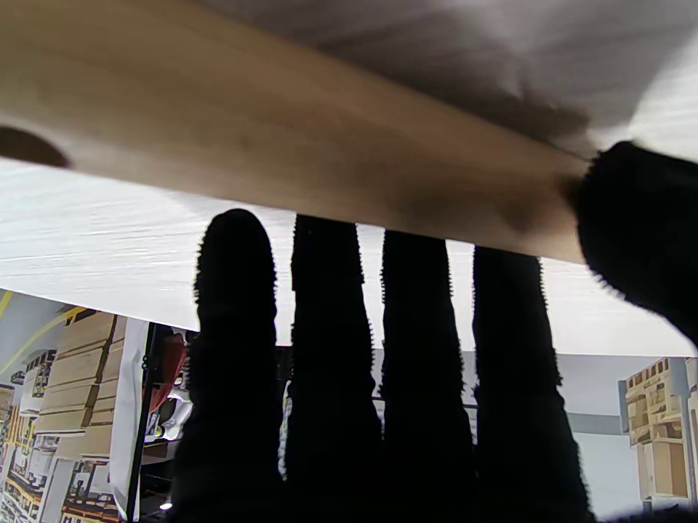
Tell me the distance between the camera and point [583, 33]. Point [583, 33] sits about 0.068 meters away.
Going by depth from the camera, is point [381, 50] the nearer one relative to point [41, 229]? Write 1 for yes and 0 for no. 1
Let me know the depth of point [559, 114]. Depth: 0.088 meters.
Say the depth of point [184, 264]. Looks like 0.208 meters.
